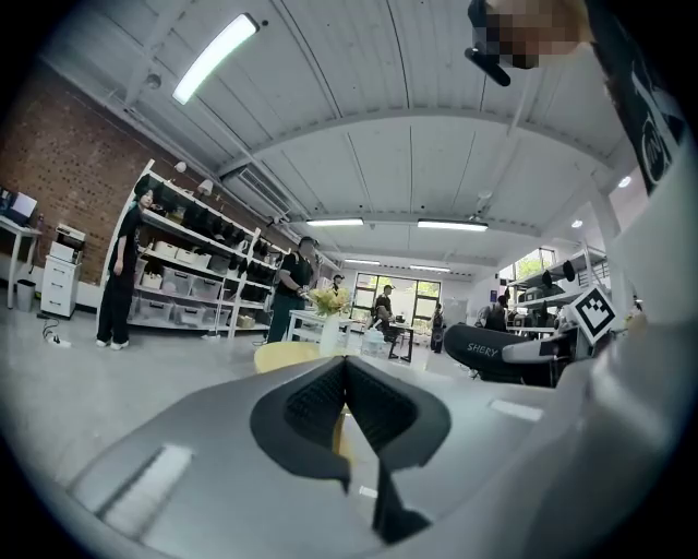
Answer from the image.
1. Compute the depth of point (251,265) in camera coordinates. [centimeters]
278.4cm.
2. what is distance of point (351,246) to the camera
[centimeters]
555.8cm.
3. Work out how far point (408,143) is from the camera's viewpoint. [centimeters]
166.8cm.
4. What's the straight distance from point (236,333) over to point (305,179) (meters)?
3.246m.
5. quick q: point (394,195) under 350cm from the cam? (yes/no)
Yes.
